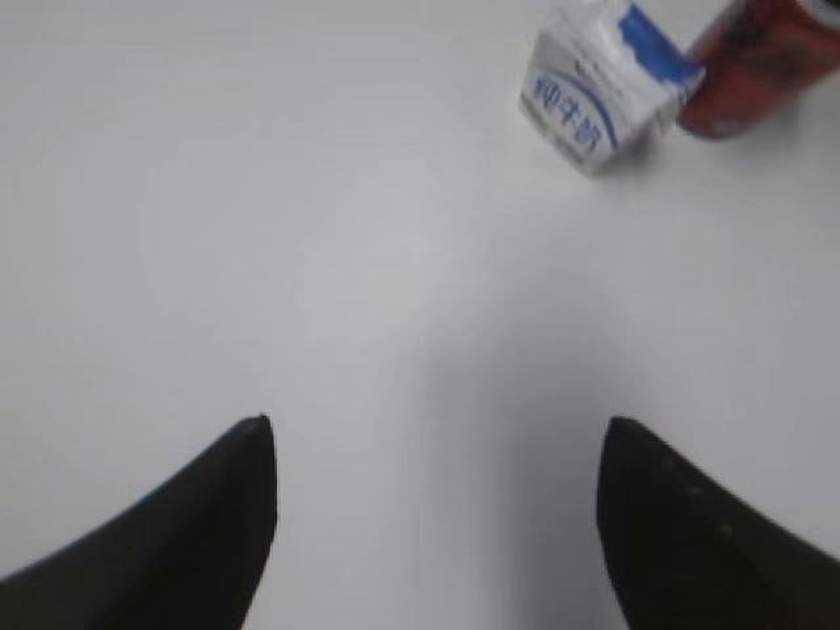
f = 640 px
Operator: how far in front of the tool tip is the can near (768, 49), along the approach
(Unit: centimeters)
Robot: Roughly 18.2 centimeters
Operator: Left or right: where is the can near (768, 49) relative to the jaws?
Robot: Right
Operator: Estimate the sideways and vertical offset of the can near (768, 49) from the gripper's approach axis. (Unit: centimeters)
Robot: 13.6 centimeters to the right, 7.4 centimeters up
